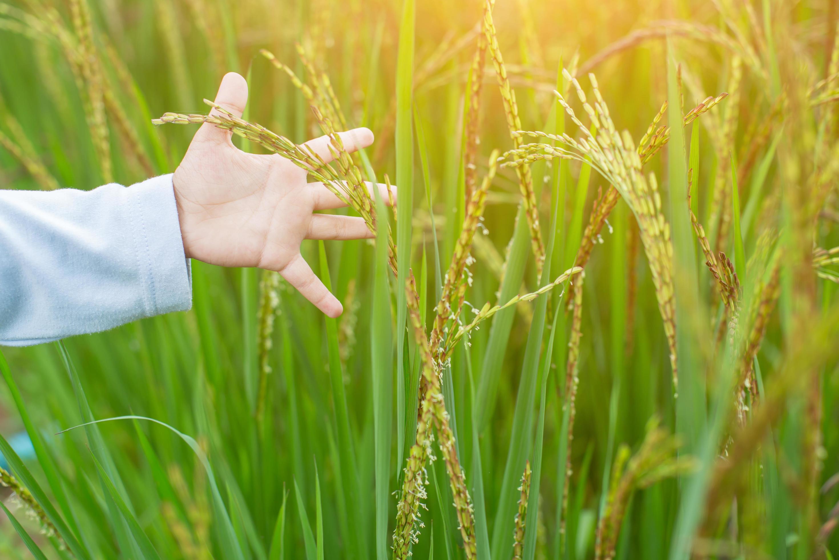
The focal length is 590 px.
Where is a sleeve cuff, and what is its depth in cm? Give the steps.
Pixel: (160, 246)
Opposite edges: (150, 179), (170, 310)
Apparent size = sqrt((170 - 150)^2 + (310 - 179)^2) = 133 px
Physical size: about 8.0 cm
Distance from the camera = focal length * physical size / apparent size = 590 * 8.0 / 133 = 35.5 cm
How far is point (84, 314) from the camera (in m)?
0.36
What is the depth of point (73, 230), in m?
0.36
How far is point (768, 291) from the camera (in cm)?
23.4
